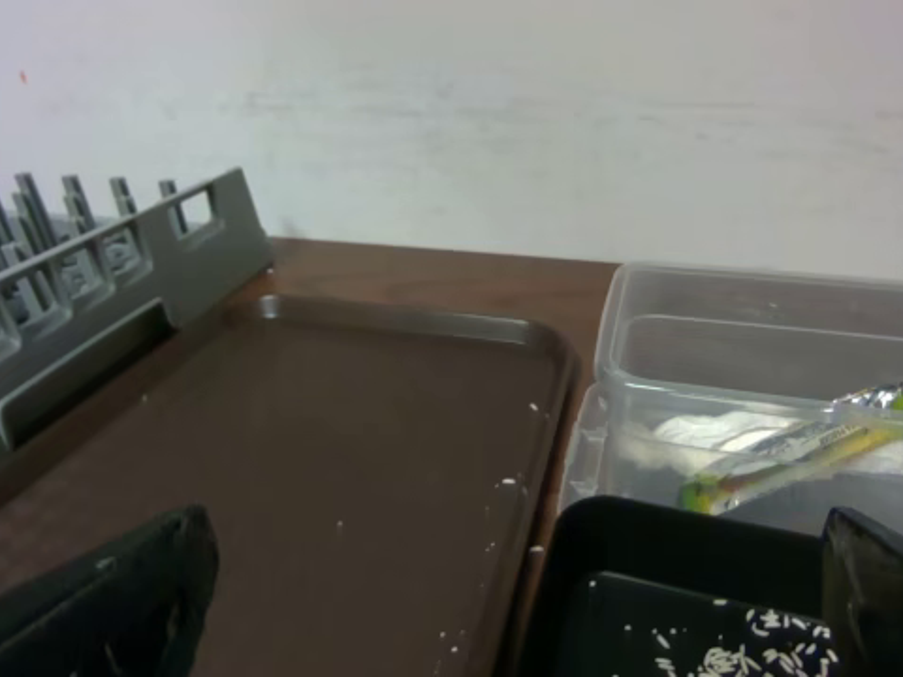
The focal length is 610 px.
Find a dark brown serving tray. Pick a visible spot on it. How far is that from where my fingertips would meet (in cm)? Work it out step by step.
Where the fingertips would meet: at (506, 559), depth ≈ 9.5 cm
Dark brown serving tray: at (348, 422), depth ≈ 39.2 cm
Ahead = object depth - fingertip depth = 39.2 - 9.5 = 29.7 cm
Right of the fingertips ≈ -10.2 cm
Down from the fingertips ≈ 2.1 cm
Distance = √(ahead² + right² + down²) = √(29.7² + (-10.2)² + 2.1²) = 31.5 cm
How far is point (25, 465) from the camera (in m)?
0.355
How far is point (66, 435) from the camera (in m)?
0.379
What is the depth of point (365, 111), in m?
0.596
